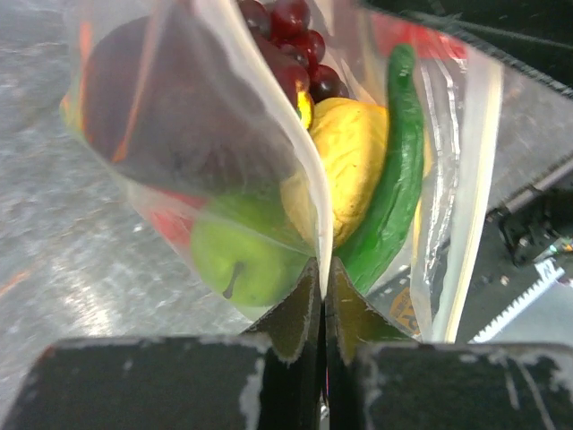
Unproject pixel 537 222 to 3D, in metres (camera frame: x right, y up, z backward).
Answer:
(0.325, -0.010, -0.466)

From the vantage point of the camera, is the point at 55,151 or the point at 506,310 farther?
the point at 506,310

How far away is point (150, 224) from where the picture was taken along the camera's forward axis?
1.088 ft

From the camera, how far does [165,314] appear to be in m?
0.333

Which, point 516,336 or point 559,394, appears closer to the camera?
point 559,394

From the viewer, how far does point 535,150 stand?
49.1cm

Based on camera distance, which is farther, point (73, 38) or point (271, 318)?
point (73, 38)

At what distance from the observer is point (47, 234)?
1.016ft

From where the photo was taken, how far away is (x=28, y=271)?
30.5cm

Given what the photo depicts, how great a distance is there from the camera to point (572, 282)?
0.500 meters

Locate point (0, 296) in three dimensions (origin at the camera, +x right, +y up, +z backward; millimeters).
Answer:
(-203, -58, -299)

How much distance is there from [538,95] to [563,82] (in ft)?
1.630

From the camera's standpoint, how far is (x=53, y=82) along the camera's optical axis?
316 millimetres

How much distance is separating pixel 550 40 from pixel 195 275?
0.994 ft

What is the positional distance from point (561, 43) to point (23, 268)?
13.69 inches

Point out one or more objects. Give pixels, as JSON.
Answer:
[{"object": "lemon", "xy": [351, 152]}, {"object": "dark round fruit", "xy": [149, 98]}, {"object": "long green vegetable", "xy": [396, 170]}, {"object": "apple", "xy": [239, 260]}]

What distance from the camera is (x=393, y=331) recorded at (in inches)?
3.11

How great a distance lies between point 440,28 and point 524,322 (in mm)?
493
